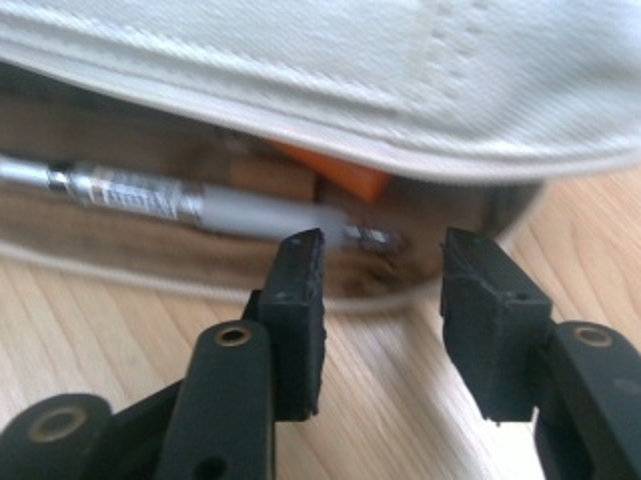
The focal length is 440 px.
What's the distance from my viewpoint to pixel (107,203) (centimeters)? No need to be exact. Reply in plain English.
Pixel (107,203) lies at roughly 13 cm from the camera.
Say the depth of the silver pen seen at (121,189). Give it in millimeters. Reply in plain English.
The depth of the silver pen seen at (121,189) is 123 mm.
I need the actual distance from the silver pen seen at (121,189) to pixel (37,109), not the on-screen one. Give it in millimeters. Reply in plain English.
Taking depth into account, the silver pen seen at (121,189) and pixel (37,109) are 49 mm apart.
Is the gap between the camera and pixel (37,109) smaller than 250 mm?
Yes.
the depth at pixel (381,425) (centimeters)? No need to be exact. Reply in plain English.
The z-distance from the camera to pixel (381,425) is 11 cm.
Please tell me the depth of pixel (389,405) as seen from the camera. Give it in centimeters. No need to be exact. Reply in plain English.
The z-distance from the camera to pixel (389,405) is 12 cm.
